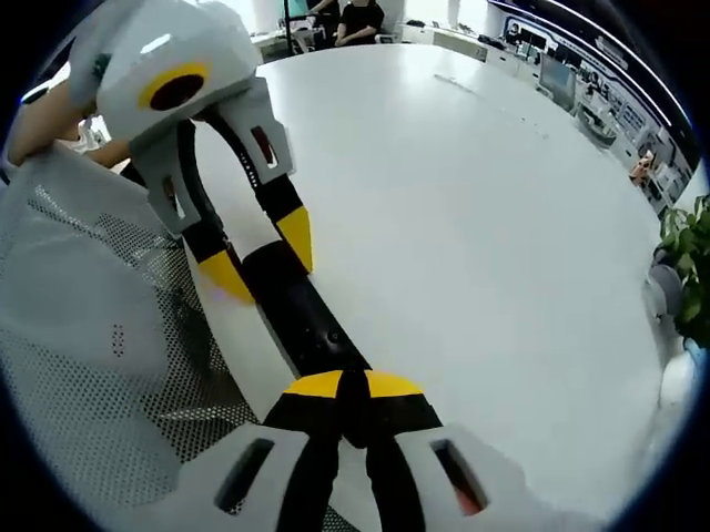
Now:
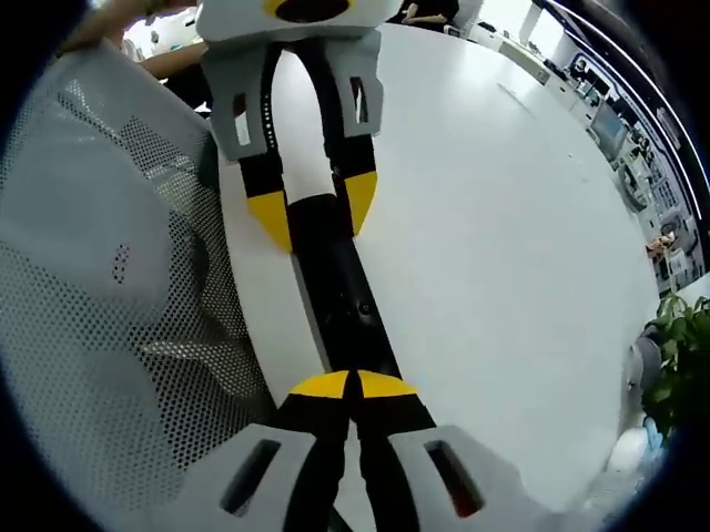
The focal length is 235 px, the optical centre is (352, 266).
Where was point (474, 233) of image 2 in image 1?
[438, 232]
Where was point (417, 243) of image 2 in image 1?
[377, 260]
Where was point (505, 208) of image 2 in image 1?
[468, 197]
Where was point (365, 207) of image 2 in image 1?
[307, 243]
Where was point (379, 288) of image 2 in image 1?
[346, 316]
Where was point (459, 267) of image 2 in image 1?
[429, 272]
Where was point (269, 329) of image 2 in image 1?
[249, 378]
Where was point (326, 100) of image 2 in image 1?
[241, 150]
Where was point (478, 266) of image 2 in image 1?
[450, 265]
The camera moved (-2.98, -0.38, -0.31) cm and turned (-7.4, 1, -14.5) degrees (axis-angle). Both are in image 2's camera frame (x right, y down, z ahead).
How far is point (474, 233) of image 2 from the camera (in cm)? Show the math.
Same point in image 1: (438, 232)
Lens distortion: too large to triangulate
Depth by eye ≈ 17.6 cm
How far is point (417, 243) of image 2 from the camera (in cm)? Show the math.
Same point in image 1: (377, 260)
Lens distortion: small
Corrected for the turn = (377, 260) rotated by (7.4, -1, 14.5) degrees = (378, 236)
Disparity in x = 378 - 417 = -39 px
Pixels from centre = 378 - 352 = 26 px
Depth = (focal length · move right - pixels from centre · move ahead) / disparity = (235 · (-2.98) - 26 · (-0.31)) / (-39) = (-700.3 - (-8.06)) / (-39) = -692.24 / (-39) = 17.7 cm
